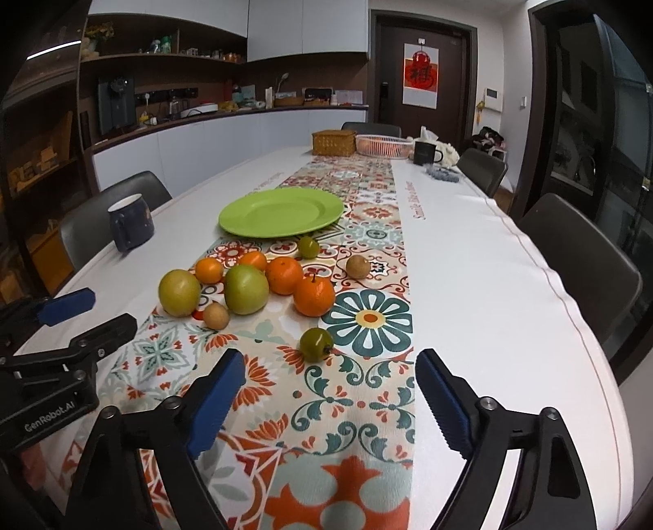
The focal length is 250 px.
Q: Given the spot at pixel (136, 387) and the spot at pixel (318, 273), return the one farther from the camera.
A: The spot at pixel (318, 273).
Q: The spot at pixel (405, 208) — depth?
A: 48.5 centimetres.
Q: Which is closer to where the photo was taken from, the spot at pixel (468, 201) or the spot at pixel (391, 237)?
A: The spot at pixel (391, 237).
Q: Identify whichever of the spot at pixel (379, 269) and the spot at pixel (160, 400) lies farther from the camera.
A: The spot at pixel (379, 269).
Q: Roughly how far is the spot at pixel (318, 273) from the spot at pixel (379, 269) in the actual scene?
A: 7.8 centimetres.
